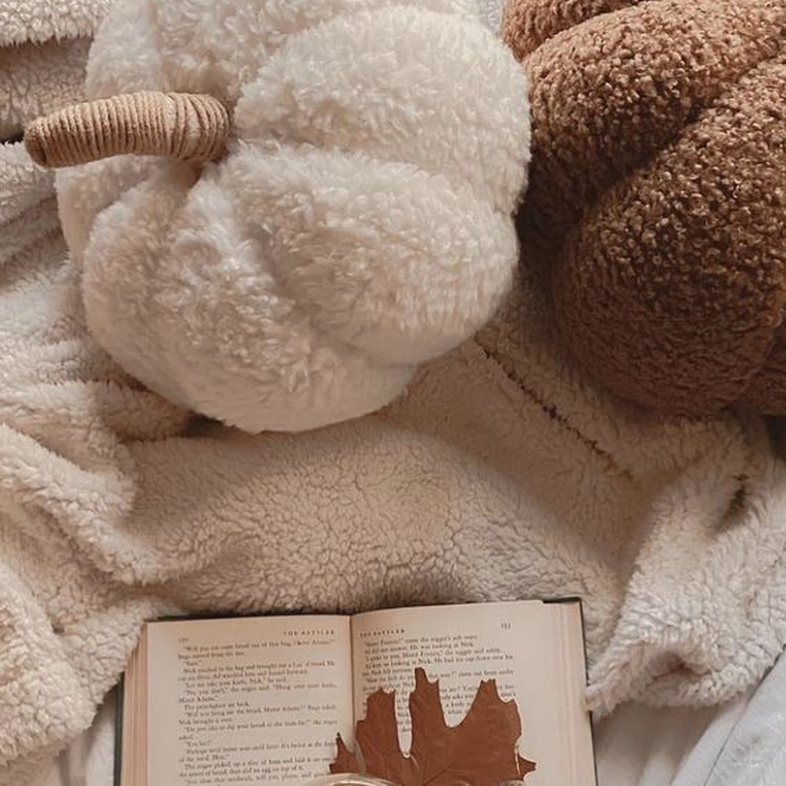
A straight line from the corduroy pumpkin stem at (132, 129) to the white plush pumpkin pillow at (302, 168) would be ninety millimetres long.
